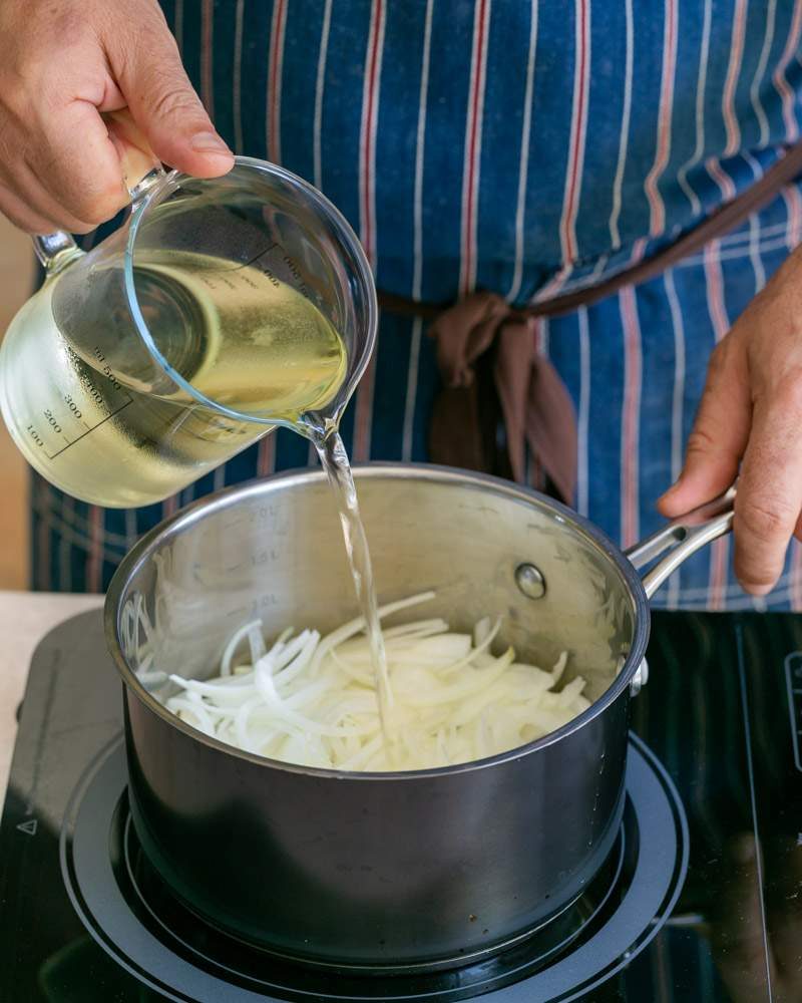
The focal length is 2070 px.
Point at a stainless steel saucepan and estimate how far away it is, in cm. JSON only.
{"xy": [386, 825], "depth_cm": 69.4}
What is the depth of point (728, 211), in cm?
99.5
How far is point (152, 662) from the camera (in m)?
0.85
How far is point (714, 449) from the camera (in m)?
0.87
